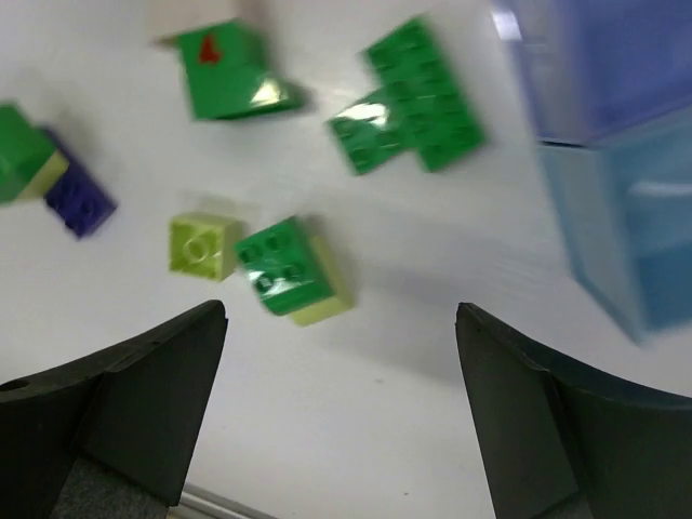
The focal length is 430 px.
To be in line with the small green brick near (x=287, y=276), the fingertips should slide 28 millimeters left.
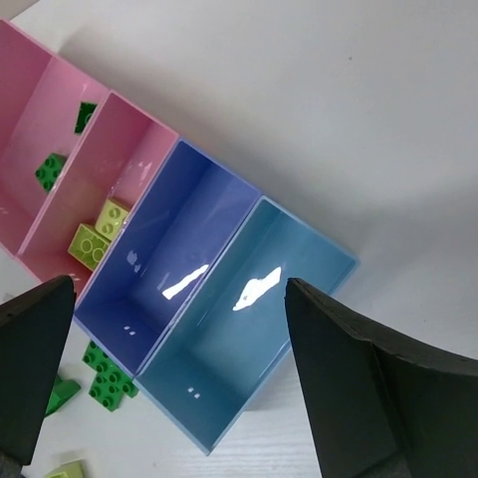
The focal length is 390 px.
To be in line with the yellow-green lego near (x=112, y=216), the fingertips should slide 70 millimeters left.
